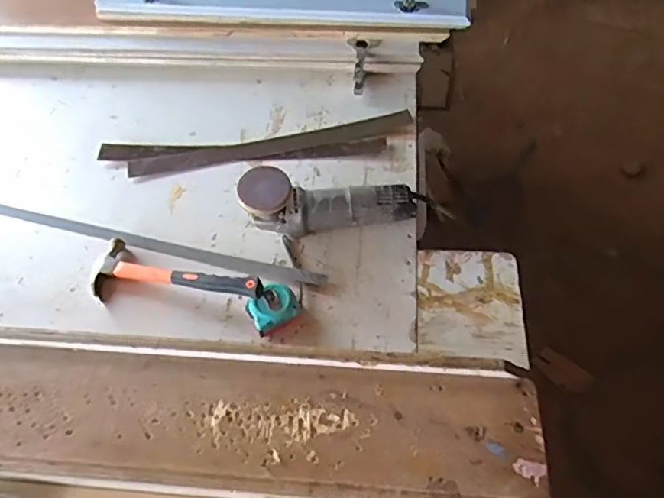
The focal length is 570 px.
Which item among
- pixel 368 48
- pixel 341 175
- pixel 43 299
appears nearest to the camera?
pixel 43 299

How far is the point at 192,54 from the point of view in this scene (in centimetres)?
117.6

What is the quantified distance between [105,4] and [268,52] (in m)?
0.36

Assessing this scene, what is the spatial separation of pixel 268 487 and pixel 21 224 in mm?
637

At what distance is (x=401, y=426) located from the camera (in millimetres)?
694

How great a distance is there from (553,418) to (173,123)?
49.15 inches

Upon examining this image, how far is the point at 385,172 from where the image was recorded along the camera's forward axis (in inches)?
38.26

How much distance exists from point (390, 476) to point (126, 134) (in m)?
0.79

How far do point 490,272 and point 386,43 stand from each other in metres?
0.53

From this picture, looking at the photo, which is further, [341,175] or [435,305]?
[341,175]

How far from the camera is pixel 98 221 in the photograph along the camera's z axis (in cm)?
93.9

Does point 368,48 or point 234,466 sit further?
point 368,48

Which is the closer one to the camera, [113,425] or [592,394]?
[113,425]

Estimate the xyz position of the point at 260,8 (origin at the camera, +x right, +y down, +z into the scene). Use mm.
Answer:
(-144, -487, 1144)

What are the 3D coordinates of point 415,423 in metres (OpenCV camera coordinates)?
(0.102, 0.214, 0.696)

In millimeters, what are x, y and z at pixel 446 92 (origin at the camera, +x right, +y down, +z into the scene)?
(316, -431, 1564)

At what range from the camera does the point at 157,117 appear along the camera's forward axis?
1107 millimetres

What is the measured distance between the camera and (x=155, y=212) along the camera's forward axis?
3.116 feet

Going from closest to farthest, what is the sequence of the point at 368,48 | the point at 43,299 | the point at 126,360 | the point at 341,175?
1. the point at 126,360
2. the point at 43,299
3. the point at 341,175
4. the point at 368,48

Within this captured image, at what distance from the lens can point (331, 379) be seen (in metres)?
0.73

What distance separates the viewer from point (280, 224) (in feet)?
2.83

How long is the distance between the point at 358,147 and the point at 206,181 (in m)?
0.27

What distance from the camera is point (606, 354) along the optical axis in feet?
5.37
